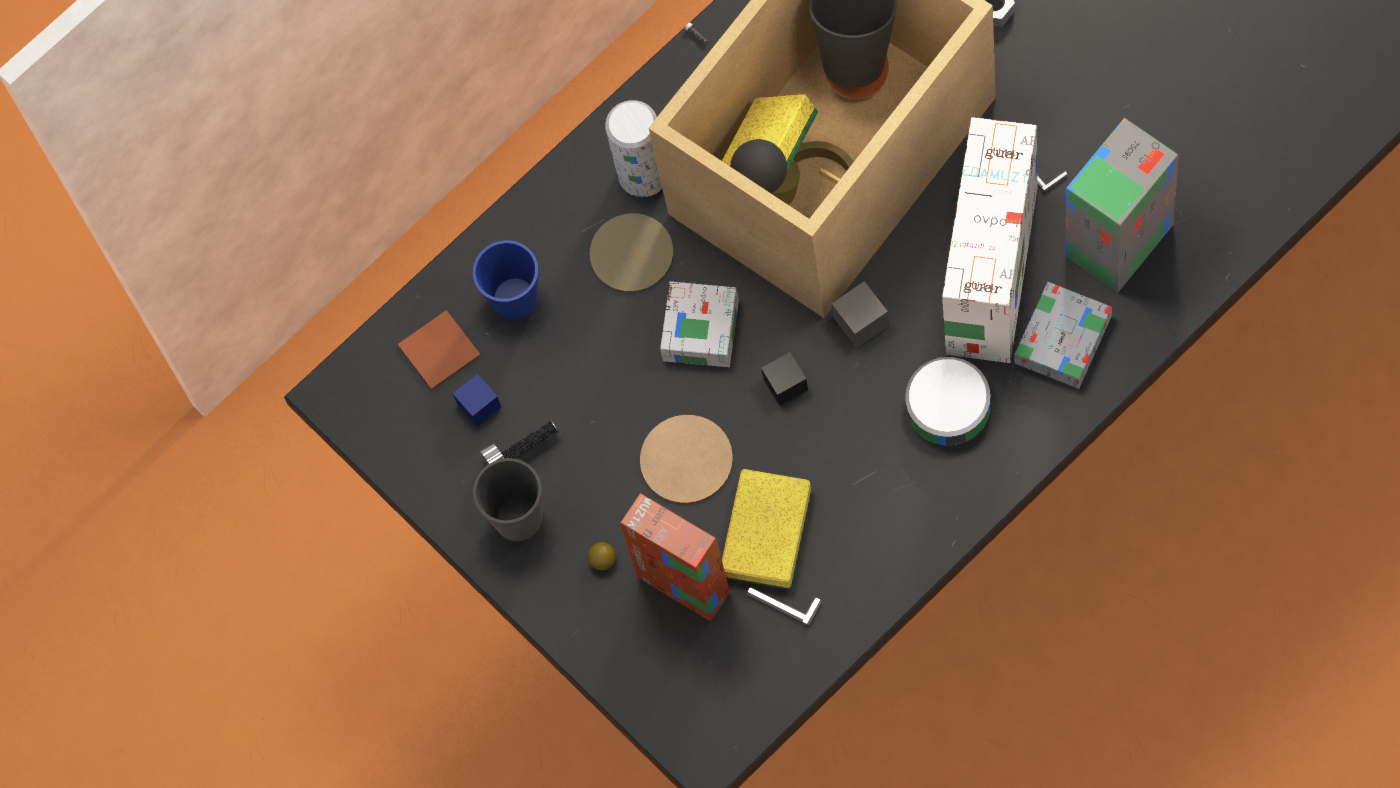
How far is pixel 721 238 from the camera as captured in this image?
4.104 meters

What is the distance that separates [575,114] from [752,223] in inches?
36.72

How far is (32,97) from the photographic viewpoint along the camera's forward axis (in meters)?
3.947

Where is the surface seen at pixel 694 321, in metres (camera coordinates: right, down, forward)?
(-0.006, -0.073, 4.074)

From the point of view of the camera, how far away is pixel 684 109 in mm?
3967

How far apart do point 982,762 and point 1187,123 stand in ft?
2.736

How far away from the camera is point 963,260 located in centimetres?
393.8

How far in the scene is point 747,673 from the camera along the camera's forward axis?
13.057 ft

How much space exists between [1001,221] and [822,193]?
26.3 cm

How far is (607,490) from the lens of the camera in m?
4.058

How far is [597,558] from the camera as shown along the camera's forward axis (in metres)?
4.006

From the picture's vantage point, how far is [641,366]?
13.455 feet

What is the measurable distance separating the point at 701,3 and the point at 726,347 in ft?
3.155

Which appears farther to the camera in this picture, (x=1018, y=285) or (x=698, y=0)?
(x=698, y=0)

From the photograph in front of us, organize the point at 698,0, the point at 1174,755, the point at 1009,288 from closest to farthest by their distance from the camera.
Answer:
the point at 1009,288 → the point at 1174,755 → the point at 698,0

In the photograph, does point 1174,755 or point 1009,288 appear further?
point 1174,755

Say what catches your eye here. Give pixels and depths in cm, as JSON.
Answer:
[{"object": "cup", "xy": [853, 38], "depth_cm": 401.8}, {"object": "box", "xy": [1121, 205], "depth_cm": 392.5}]

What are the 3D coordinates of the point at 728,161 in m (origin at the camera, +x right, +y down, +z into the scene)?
(0.029, -0.234, 4.057)
